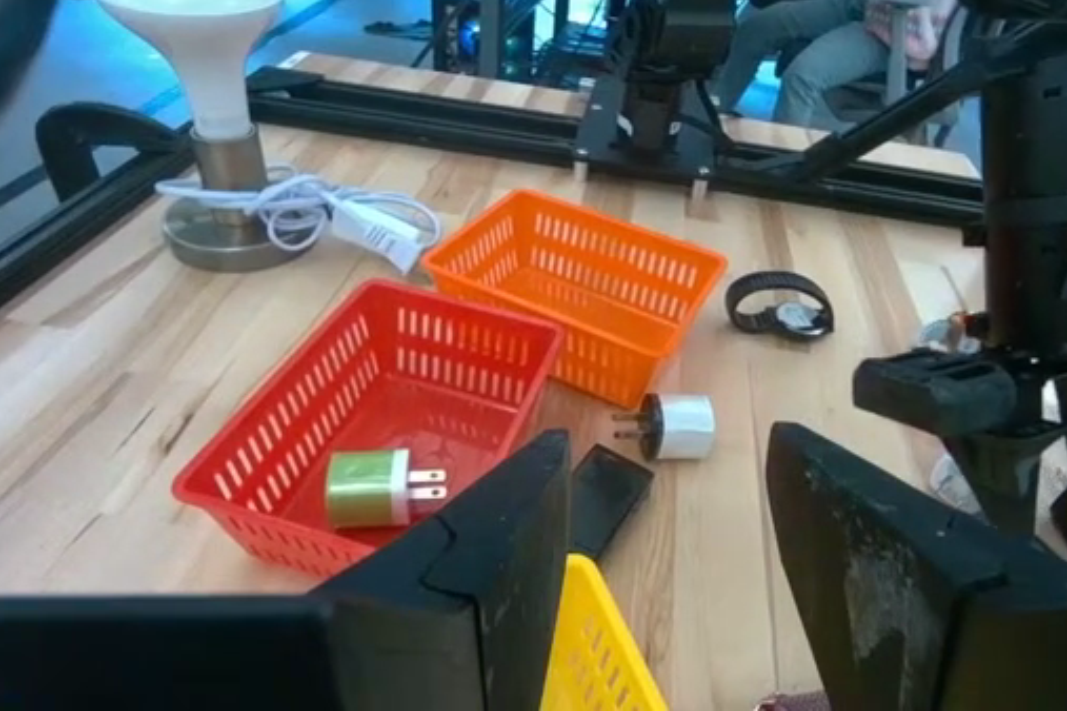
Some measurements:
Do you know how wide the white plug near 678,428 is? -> 1.3 in
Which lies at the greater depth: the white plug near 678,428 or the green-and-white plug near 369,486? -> The white plug
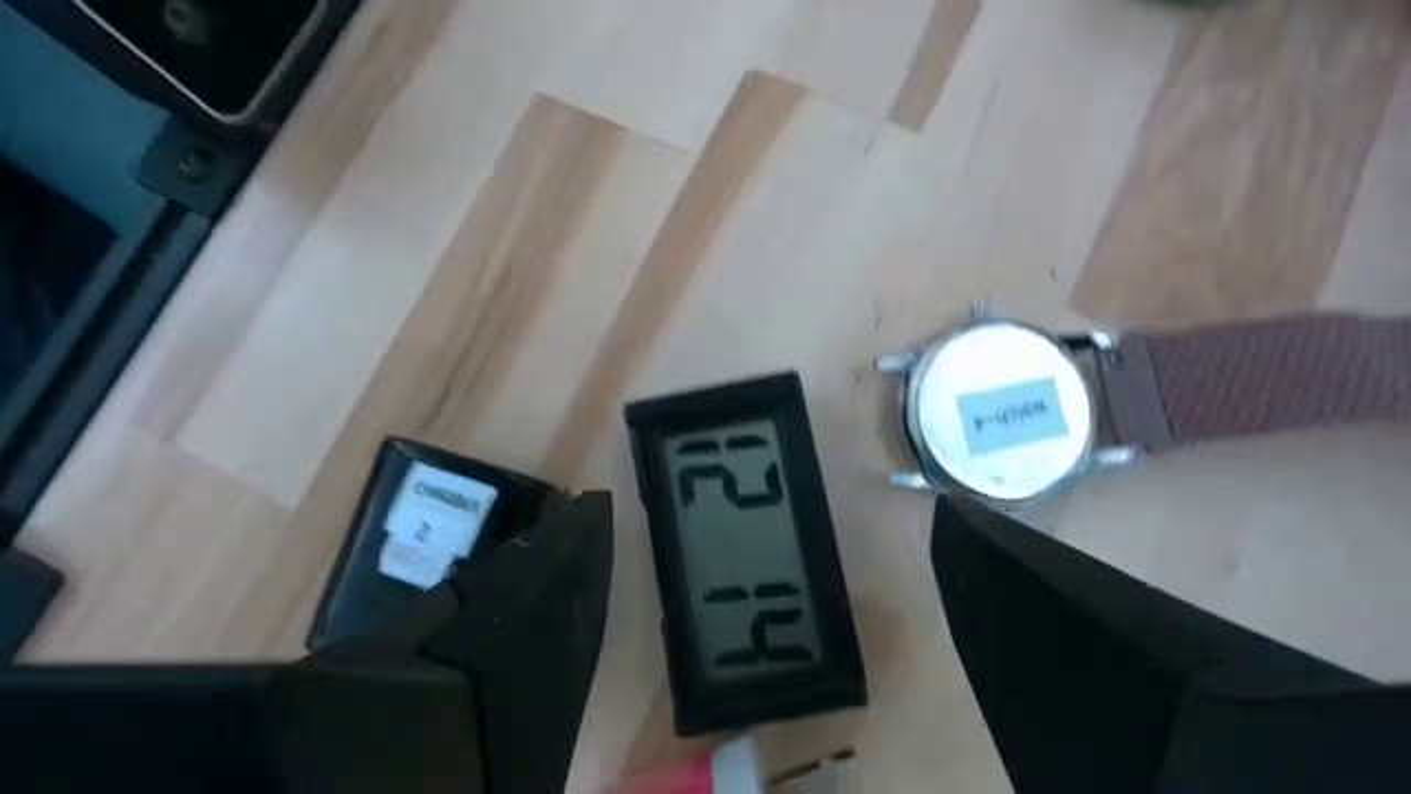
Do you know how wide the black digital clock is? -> 1.3 in
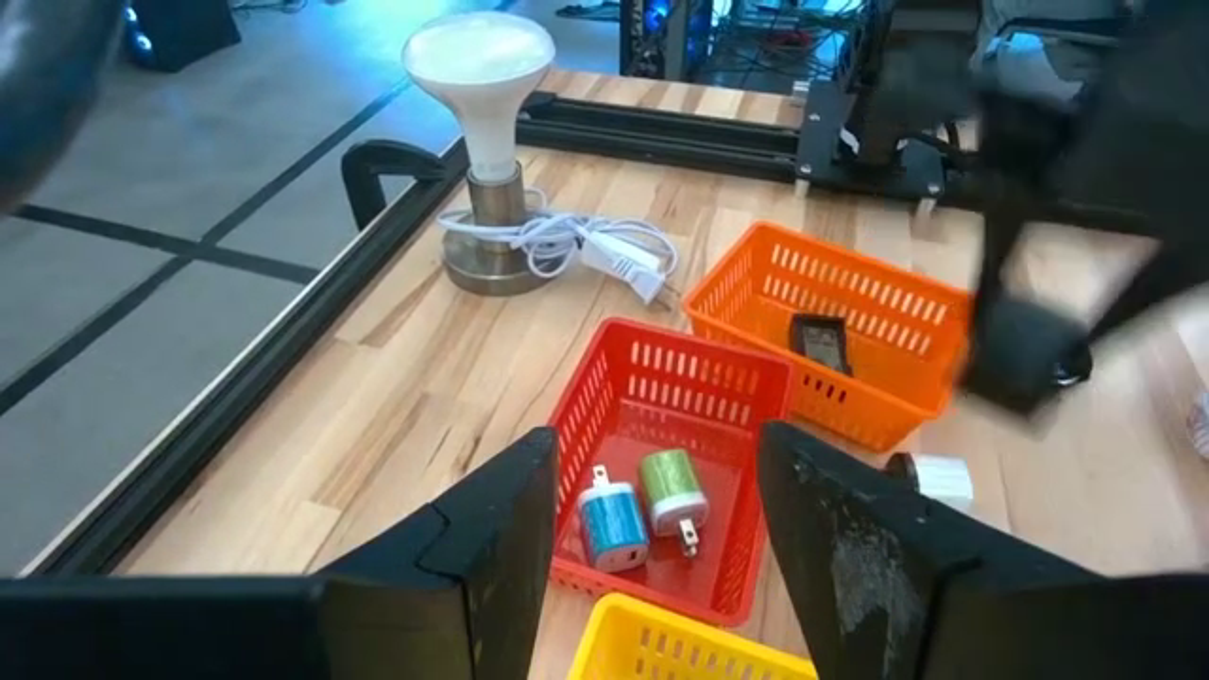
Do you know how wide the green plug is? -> 1.2 in
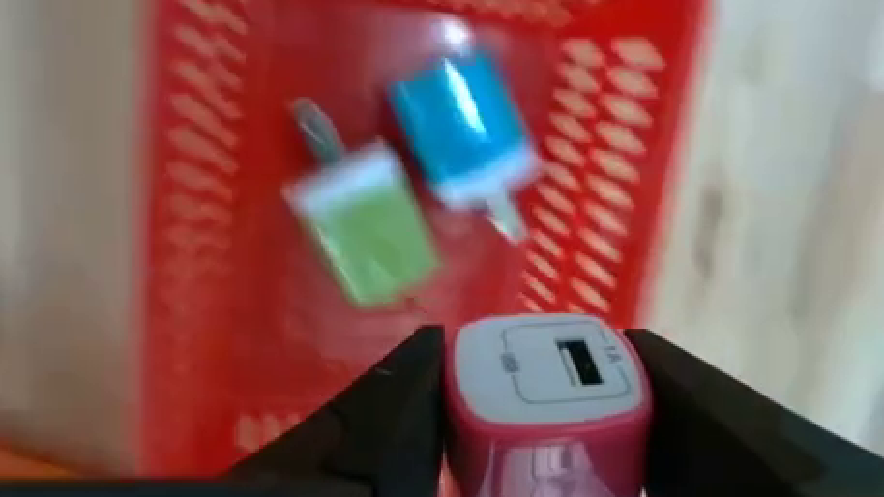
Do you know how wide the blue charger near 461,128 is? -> 1.1 in
